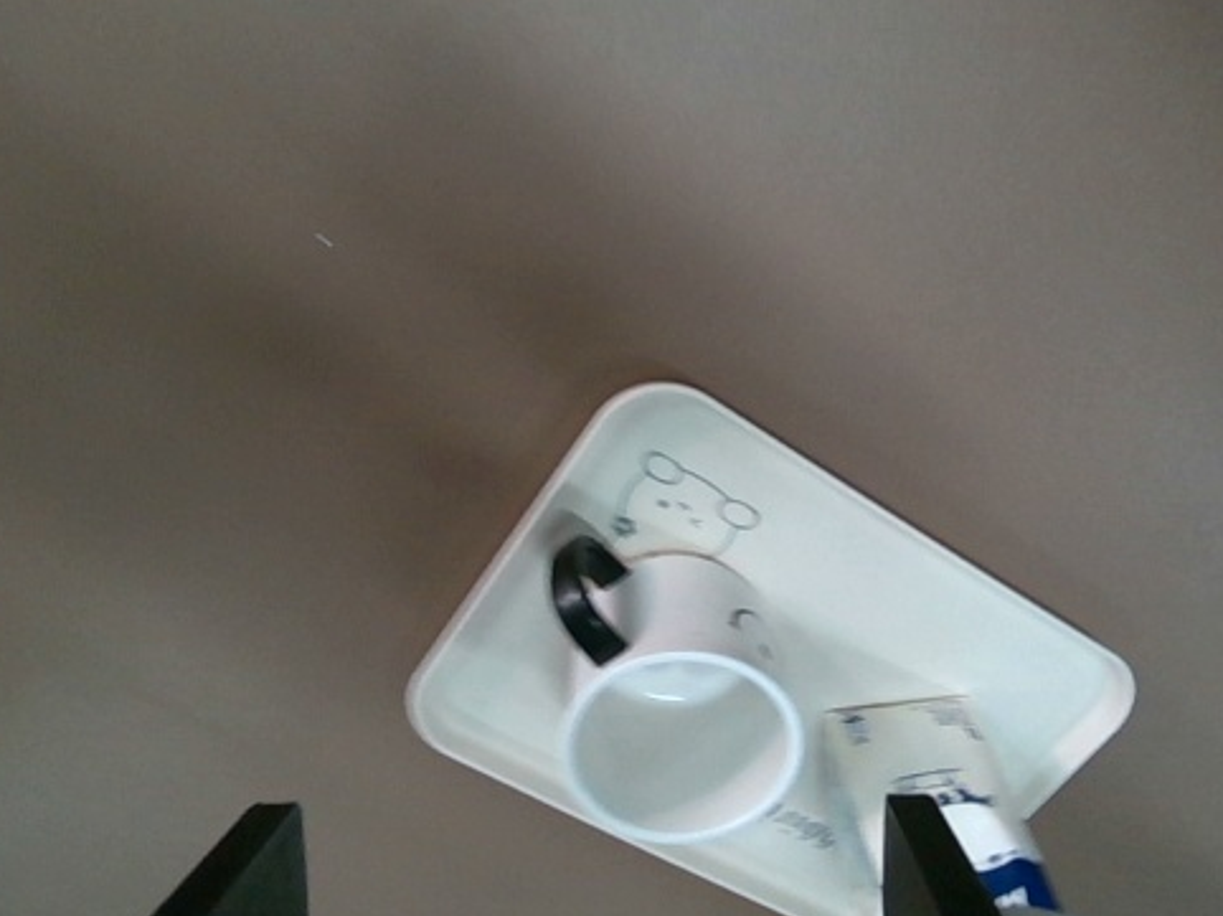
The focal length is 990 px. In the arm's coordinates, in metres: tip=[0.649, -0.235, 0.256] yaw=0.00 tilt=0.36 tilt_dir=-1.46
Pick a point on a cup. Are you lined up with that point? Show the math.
Cup: pixel (686, 744)
Where the gripper would land: (606, 326)
Offset right in the picture ≈ 0.028 m
Offset up in the picture ≈ -0.194 m
Picture right, in the arm's axes = (cos(yaw), sin(yaw)) = (cos(0.00), sin(0.00)) = (1.000, 0.000)
Picture up, in the arm's axes = (-sin(yaw), cos(yaw)) = (0.000, 1.000)
Move = offset right × picture right + offset up × picture up = 0.028 × (1.000, 0.000) + (-0.194) × (0.000, 1.000) = (0.028, -0.194) m
New position = tip + move = (0.649, -0.235) + (0.028, -0.194) = (0.677, -0.429) m
Length of the move = √(0.028² + (-0.194)²) = 0.196 m
Lined up (within 0.02 m)? 0.196 ≥ 0.02, so no
